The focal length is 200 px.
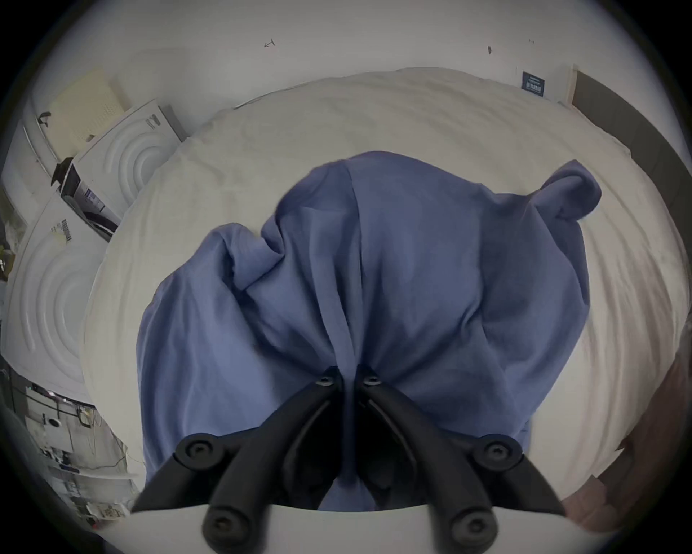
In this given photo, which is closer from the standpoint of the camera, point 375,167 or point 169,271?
point 375,167

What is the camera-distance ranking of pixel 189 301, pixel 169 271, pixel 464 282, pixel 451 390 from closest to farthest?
pixel 451 390
pixel 464 282
pixel 189 301
pixel 169 271

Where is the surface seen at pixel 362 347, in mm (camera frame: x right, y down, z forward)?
(9, 40, 113)

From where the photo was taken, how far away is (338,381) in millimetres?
89

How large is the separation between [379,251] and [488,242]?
80mm

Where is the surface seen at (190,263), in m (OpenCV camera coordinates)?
(-0.148, -0.013, 0.159)

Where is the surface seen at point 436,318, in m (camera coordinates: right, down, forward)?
(0.053, 0.024, 0.111)

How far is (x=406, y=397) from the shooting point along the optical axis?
2.84 inches

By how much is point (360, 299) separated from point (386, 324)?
0.071ft

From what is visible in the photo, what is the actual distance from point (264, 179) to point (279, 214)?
0.084 m

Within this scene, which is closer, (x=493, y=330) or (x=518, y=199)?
(x=493, y=330)

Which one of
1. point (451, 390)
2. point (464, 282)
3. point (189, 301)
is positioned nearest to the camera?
point (451, 390)

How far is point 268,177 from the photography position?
20.8cm

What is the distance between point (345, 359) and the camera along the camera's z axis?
10.8 centimetres

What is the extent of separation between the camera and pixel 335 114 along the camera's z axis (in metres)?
0.271

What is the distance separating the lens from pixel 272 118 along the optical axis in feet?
1.097

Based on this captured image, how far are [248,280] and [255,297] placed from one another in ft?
0.048

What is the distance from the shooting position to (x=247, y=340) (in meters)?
0.114

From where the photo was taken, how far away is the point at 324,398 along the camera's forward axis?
75 millimetres

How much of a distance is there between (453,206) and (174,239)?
311 millimetres

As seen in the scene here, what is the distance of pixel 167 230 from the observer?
21.9cm

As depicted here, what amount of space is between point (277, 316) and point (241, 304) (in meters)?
0.031
